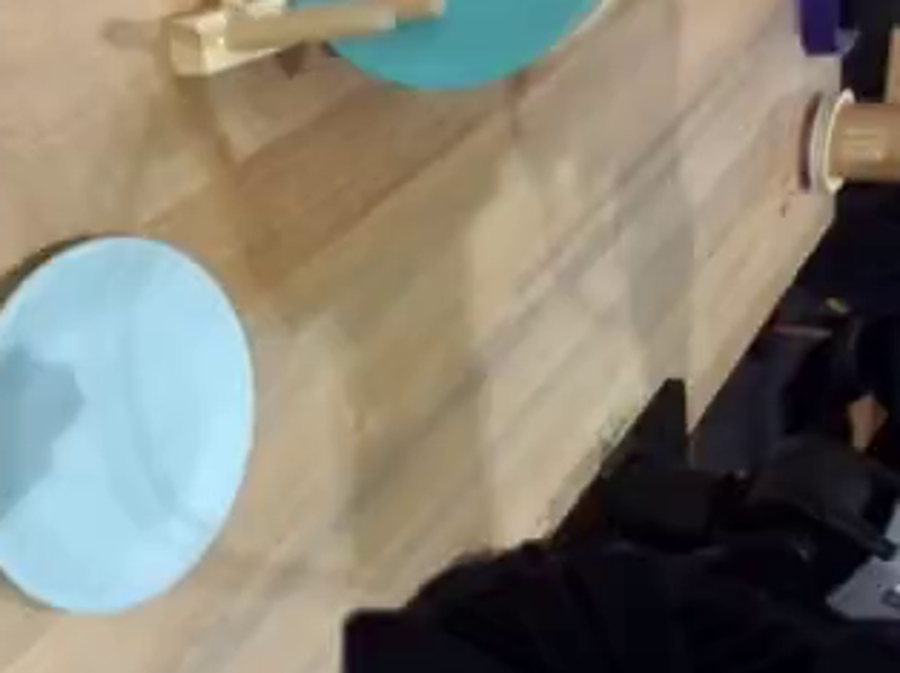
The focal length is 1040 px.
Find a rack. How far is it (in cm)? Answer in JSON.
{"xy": [267, 12], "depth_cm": 31.1}
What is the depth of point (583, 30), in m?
0.520
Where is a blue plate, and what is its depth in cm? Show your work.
Position in the image: (107, 419)
Endpoints: (106, 239), (106, 611)
Apparent span = 611 - 239 = 372 px
True span ≈ 11.3 cm
Distance = focal length · true span / apparent span = 1040 · 11.3 / 372 = 31.6 cm
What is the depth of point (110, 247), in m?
0.301
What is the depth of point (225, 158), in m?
0.342
